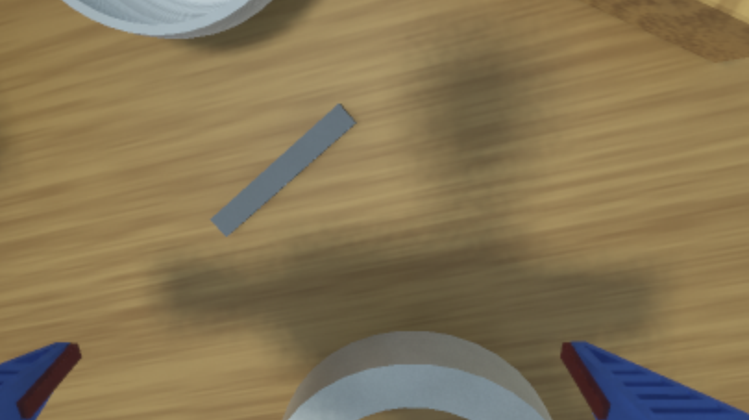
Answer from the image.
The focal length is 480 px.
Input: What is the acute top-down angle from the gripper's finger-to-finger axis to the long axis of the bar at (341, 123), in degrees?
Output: 40 degrees
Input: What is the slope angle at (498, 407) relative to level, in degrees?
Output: 0 degrees
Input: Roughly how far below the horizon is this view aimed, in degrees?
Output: 78 degrees
